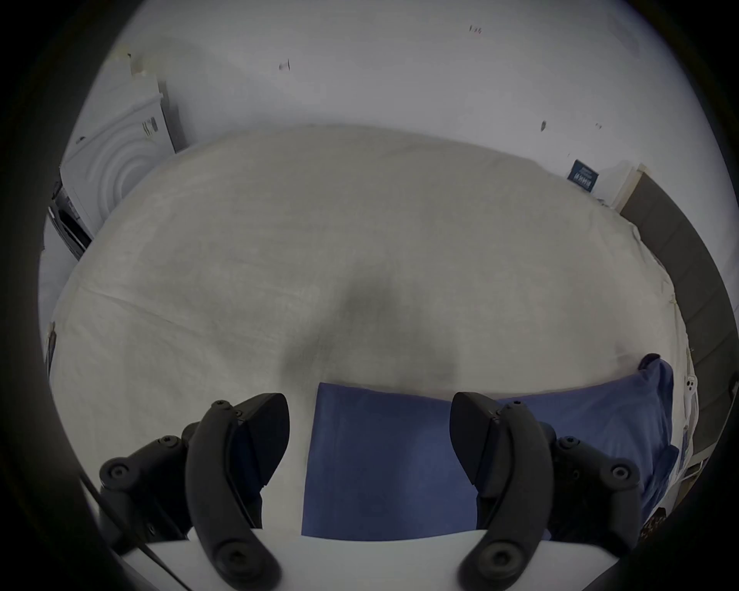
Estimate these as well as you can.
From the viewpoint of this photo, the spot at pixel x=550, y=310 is 8.0 inches away.
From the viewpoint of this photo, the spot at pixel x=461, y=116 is 22.1 inches away.
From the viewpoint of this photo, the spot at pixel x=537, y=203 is 14.0 inches away.
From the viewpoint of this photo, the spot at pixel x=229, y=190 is 12.1 inches away.
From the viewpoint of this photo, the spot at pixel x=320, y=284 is 8.0 inches away.
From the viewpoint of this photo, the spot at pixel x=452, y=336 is 7.1 inches away.
